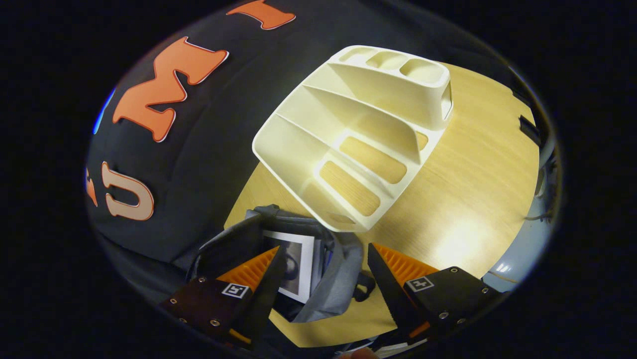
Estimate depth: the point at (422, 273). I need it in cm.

7.3 centimetres, roughly.

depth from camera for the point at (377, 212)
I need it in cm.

Somewhere near 27.6 centimetres.

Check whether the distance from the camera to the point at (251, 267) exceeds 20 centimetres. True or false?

False

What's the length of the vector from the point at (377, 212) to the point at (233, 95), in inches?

Roughly 20.9 inches.

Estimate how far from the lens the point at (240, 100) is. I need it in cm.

39.5 centimetres from the camera.

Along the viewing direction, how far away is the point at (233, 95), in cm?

Around 36.6 centimetres.

